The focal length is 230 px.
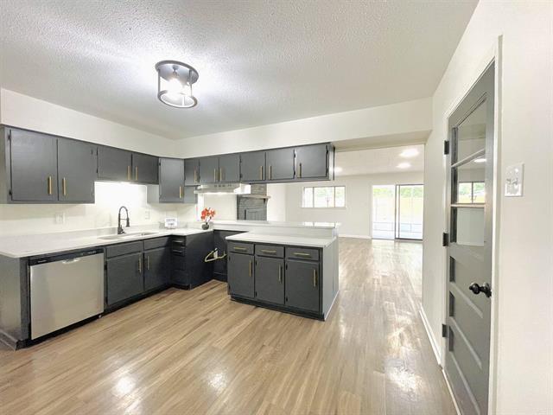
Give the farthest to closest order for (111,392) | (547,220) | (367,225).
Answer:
(367,225)
(111,392)
(547,220)

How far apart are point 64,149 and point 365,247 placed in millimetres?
6860

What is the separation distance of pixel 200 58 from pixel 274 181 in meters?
1.93

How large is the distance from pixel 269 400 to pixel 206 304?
5.62 feet

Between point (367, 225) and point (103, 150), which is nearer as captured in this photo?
point (103, 150)

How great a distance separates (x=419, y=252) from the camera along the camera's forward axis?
20.3 ft

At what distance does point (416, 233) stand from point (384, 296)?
564cm

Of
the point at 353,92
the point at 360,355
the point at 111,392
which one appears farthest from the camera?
the point at 353,92

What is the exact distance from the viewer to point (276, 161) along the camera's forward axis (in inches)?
135

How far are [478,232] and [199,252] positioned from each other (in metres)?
3.50

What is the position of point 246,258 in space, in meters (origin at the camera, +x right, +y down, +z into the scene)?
(-0.40, 0.68, 3.04)

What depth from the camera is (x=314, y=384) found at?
67.7 inches

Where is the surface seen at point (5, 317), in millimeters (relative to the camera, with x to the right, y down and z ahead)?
(-2700, 1098, 2262)

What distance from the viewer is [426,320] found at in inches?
98.4

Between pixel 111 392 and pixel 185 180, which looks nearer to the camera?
pixel 111 392

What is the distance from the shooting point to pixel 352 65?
76.2 inches

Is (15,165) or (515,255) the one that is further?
(15,165)

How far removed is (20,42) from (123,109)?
3.89ft

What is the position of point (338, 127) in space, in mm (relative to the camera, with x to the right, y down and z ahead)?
(817, -1057, 3000)

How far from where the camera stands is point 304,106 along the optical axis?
2799 mm

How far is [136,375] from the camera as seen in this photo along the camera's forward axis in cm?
179

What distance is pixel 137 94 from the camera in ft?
8.01

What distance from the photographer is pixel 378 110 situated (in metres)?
2.76
